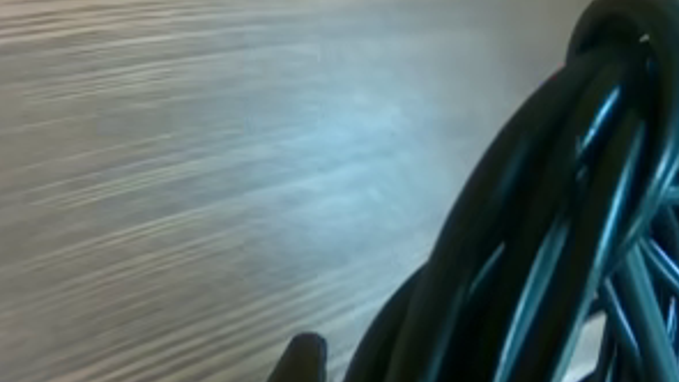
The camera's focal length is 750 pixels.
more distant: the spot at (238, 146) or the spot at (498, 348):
the spot at (238, 146)
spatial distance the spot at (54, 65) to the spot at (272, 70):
0.098m
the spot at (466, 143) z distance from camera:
0.424m
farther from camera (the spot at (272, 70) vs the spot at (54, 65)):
the spot at (272, 70)
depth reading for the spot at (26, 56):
0.285m
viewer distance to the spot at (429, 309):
0.076m
